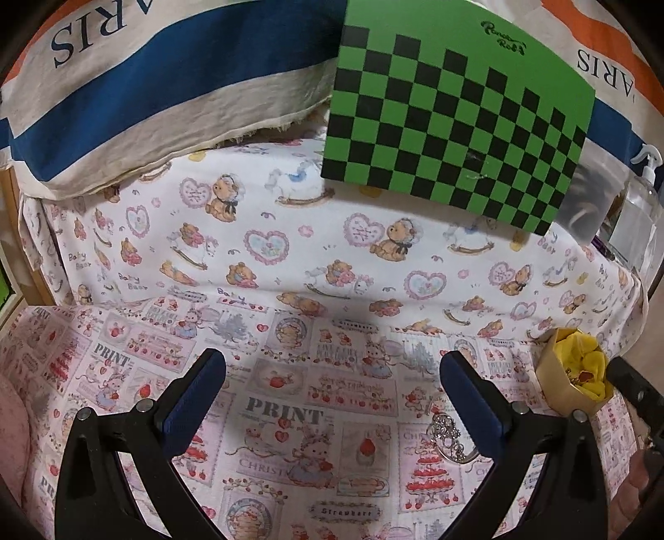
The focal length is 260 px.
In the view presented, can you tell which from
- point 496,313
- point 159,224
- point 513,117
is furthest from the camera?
point 496,313

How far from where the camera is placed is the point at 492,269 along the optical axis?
0.187 meters

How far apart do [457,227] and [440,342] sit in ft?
0.398

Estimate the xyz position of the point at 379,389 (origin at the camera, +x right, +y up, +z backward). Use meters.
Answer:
(0.039, -0.090, -0.187)

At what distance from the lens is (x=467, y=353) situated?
224mm

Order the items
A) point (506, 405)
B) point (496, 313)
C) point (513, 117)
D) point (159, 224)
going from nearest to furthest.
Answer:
point (506, 405) → point (513, 117) → point (159, 224) → point (496, 313)

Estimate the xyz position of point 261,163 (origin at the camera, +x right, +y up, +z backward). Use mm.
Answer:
(-47, 79, -159)

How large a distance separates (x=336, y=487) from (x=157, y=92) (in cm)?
28.4

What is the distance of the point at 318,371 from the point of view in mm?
191

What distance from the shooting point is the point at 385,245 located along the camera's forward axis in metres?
0.183

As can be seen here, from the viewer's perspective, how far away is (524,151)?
0.107 m

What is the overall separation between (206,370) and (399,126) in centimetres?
14.6

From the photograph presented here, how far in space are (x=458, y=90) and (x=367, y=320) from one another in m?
0.205

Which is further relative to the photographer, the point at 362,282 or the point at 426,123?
the point at 362,282

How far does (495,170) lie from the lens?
0.392 feet

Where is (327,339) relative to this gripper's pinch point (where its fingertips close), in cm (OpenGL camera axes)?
(-0.2, -1.9, -8.8)

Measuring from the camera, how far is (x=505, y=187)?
0.411 feet

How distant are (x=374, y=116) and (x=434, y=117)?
3.2 cm

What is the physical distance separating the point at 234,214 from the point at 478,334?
26.7 centimetres

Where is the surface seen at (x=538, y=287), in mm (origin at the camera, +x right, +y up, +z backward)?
(210, -10, -195)

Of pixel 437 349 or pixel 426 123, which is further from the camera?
pixel 437 349

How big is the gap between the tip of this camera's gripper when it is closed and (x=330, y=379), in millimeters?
72

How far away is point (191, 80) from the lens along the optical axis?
0.371 feet

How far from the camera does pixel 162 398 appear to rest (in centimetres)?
6.6

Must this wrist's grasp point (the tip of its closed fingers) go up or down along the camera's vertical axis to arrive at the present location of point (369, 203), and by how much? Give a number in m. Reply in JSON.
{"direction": "up", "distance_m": 0.084}

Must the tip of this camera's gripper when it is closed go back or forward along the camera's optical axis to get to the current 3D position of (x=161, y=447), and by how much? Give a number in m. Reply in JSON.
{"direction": "back", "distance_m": 0.082}

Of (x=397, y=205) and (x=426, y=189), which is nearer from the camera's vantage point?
(x=426, y=189)
